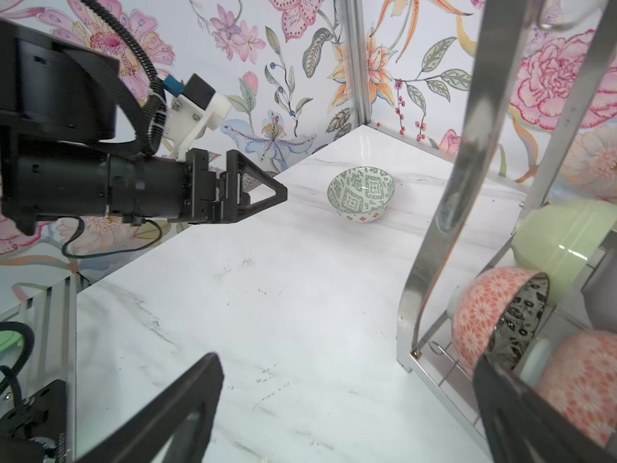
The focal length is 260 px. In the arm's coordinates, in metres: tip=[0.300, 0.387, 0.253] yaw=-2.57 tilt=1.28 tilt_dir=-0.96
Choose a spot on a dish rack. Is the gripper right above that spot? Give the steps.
Dish rack: pixel (415, 344)
Where the gripper would land: (375, 456)
Gap right in the image: about 0.049 m
Gap up in the image: about 0.071 m
Image right, in the arm's axes = (cos(yaw), sin(yaw)) = (cos(-2.57), sin(-2.57)) = (-0.841, -0.541)
Image up, in the arm's axes = (-sin(yaw), cos(yaw)) = (0.541, -0.841)
Move = gap right * image right + gap up * image up = 0.049 * (-0.841, -0.541) + 0.071 * (0.541, -0.841) = (-0.003, -0.086) m
Target = tip + move = (0.300, 0.387) + (-0.003, -0.086) = (0.297, 0.301) m
Length of the move = sqrt((-0.003)^2 + (-0.086)^2) = 0.086 m
Lined up (within 0.02 m)? 0.086 >= 0.02, so no
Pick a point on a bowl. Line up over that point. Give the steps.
Bowl: pixel (361, 190)
Where the gripper would land: (375, 456)
Gap right in the image: about 0.007 m (measured parallel to the ground, though from here the point appears left of the landing spot)
Gap up in the image: about 0.370 m
Image right, in the arm's axes = (cos(yaw), sin(yaw)) = (cos(-2.57), sin(-2.57)) = (-0.841, -0.541)
Image up, in the arm's axes = (-sin(yaw), cos(yaw)) = (0.541, -0.841)
Move = gap right * image right + gap up * image up = 0.007 * (-0.841, -0.541) + 0.370 * (0.541, -0.841) = (0.194, -0.315) m
Target = tip + move = (0.300, 0.387) + (0.194, -0.315) = (0.494, 0.072) m
Length of the move = sqrt(0.194^2 + (-0.315)^2) = 0.370 m
Lined up before moving (within 0.02 m)? 0.370 >= 0.02, so no
